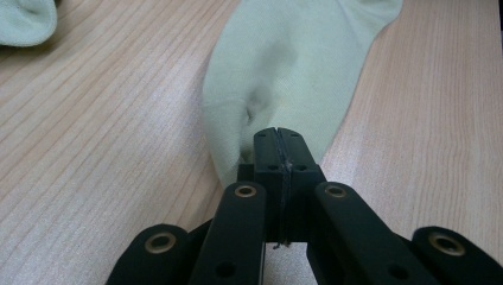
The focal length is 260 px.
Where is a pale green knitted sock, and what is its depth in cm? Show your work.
Position in the image: (292, 46)
Edge pixels: (217, 44), (346, 110)
Apparent size = sqrt((346 - 217)^2 + (110 - 44)^2) = 145 px
Physical size ≈ 7.2 cm
Distance = focal length * physical size / apparent size = 260 * 7.2 / 145 = 12.9 cm
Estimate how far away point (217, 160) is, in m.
0.10
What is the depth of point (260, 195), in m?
0.07
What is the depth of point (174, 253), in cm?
5.3
